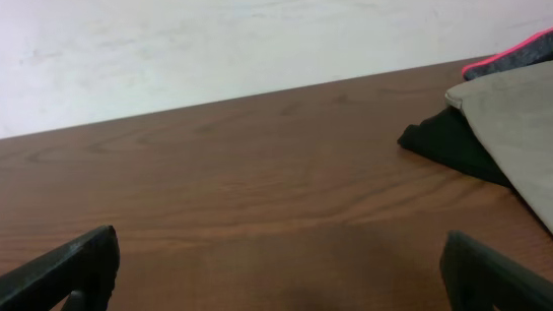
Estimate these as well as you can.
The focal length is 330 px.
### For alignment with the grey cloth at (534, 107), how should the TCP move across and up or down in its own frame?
Right by 11.5 in / down by 2.2 in

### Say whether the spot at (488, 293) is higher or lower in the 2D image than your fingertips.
Lower

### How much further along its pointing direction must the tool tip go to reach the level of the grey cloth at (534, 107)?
Approx. 11.3 in

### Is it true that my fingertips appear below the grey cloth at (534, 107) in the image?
Yes

